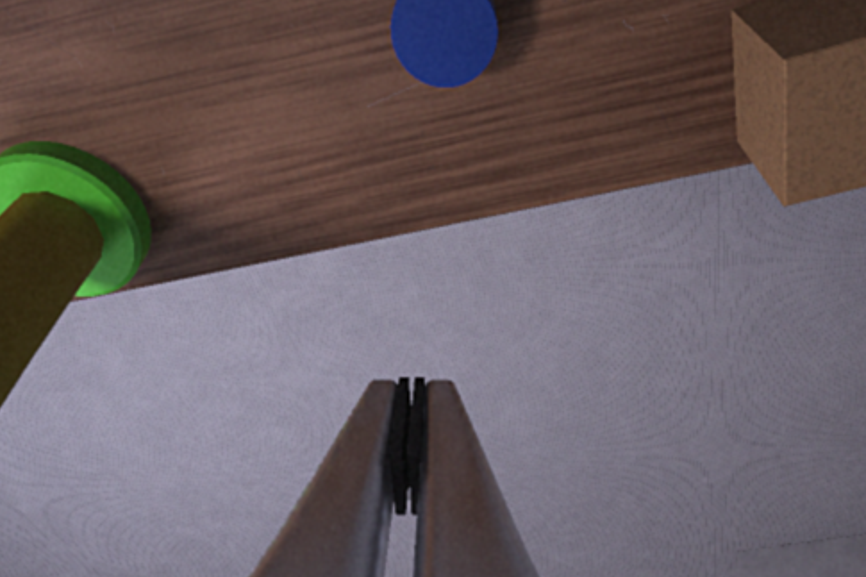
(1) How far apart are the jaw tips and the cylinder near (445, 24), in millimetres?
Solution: 260
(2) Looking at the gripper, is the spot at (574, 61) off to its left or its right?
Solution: right
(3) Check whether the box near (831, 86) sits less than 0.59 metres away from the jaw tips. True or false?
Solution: true
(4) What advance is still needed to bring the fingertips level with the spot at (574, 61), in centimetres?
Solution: 28.8
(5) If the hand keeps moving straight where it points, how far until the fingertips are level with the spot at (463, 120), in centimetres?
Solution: 28.9
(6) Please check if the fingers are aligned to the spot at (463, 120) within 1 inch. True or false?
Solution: false
